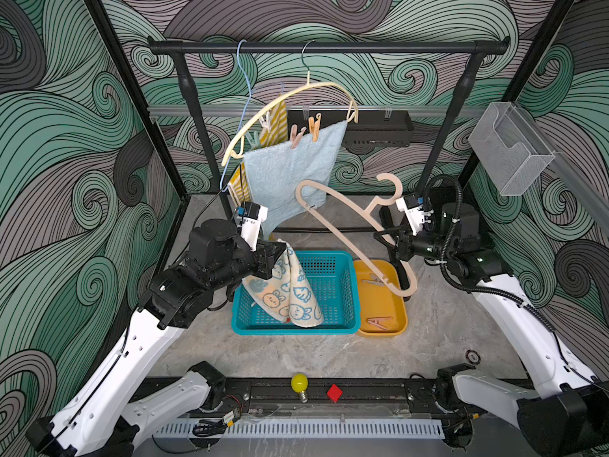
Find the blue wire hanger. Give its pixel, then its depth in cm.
(237, 134), 55.3 cm
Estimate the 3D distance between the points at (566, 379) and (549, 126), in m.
0.71
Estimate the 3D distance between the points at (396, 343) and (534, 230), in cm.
53.2
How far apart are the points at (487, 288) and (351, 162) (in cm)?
77.5
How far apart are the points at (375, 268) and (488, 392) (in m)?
0.33
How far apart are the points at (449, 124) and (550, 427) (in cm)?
56.3
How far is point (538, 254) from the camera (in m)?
0.84
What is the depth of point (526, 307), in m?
0.46
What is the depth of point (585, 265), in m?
0.70
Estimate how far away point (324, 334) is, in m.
0.86
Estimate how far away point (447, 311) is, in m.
0.91
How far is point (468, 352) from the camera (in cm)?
82.3
